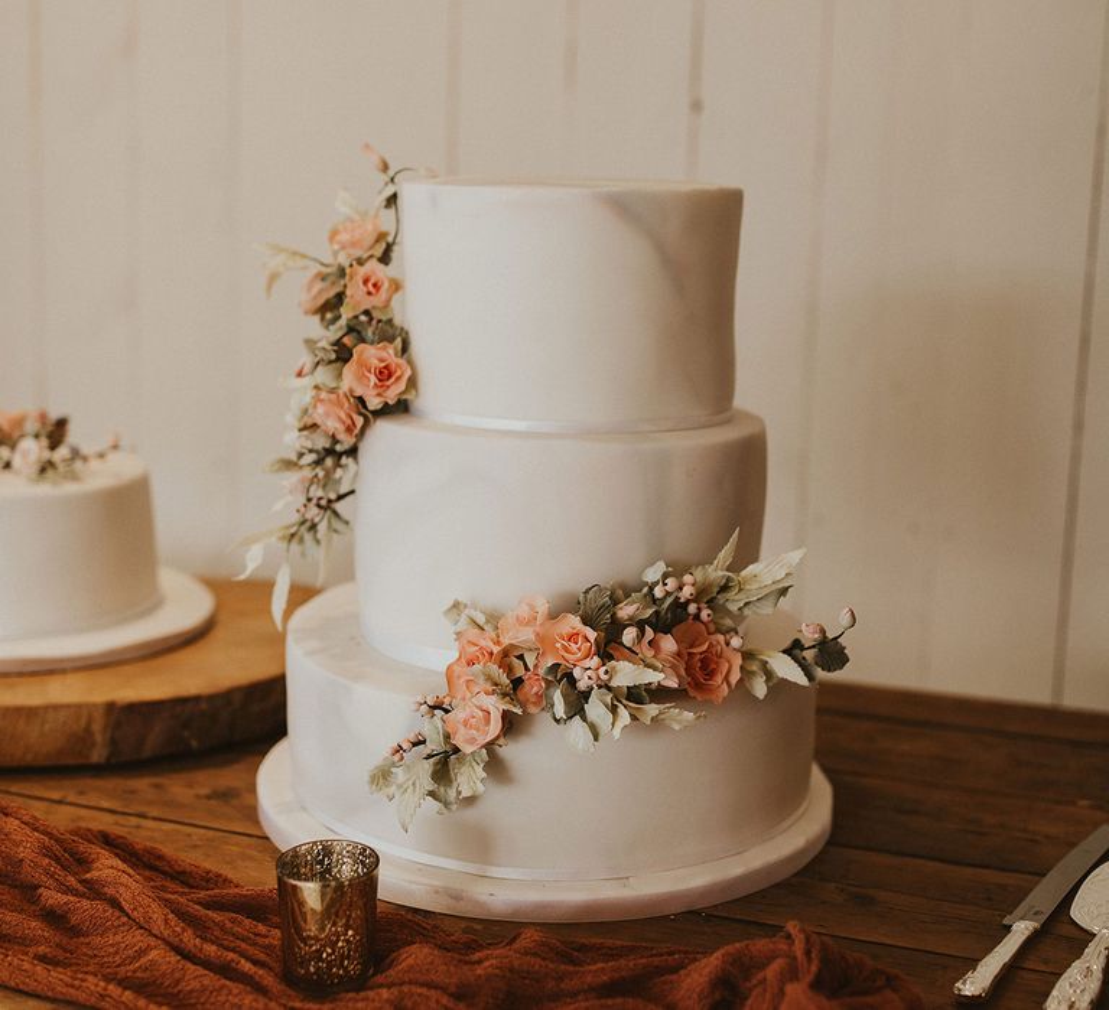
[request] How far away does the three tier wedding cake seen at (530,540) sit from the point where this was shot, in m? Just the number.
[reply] 1.055
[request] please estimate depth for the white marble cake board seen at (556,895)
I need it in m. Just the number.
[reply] 1.046
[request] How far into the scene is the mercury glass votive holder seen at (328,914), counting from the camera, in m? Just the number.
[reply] 0.964
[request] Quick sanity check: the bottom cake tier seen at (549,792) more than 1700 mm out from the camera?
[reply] Nope.
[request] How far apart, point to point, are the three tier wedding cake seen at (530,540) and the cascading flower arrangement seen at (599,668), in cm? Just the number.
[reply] 7.5
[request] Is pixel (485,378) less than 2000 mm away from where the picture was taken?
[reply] Yep.
